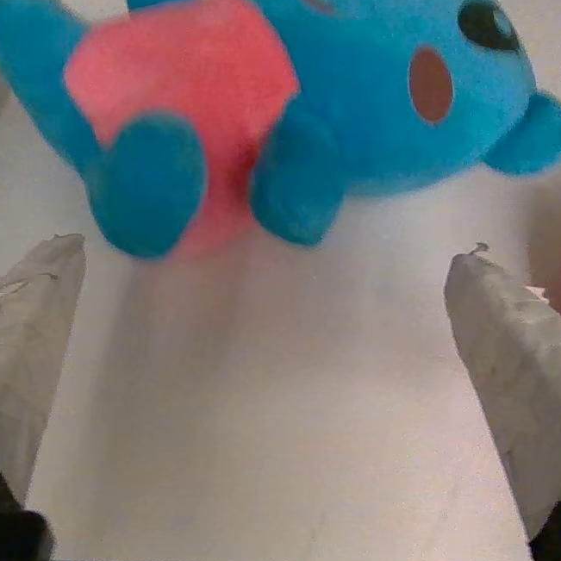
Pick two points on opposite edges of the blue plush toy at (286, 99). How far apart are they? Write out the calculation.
Physical span ~ 15.9 cm
Edges: (34, 119), (534, 80)
Span in the image = sqrt((534 - 34)**2 + (119 - 80)**2) = 502 px
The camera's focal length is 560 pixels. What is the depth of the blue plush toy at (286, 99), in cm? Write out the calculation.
Distance from the camera = focal length * physical span / span in the image = 560 * 15.9 / 502 = 17.7 cm
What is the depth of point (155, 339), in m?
0.211
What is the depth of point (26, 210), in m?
0.223
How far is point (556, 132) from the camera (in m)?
0.181
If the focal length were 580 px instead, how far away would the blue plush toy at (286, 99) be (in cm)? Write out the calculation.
Distance from the camera = focal length * physical span / span in the image = 580 * 15.9 / 502 = 18.4 cm
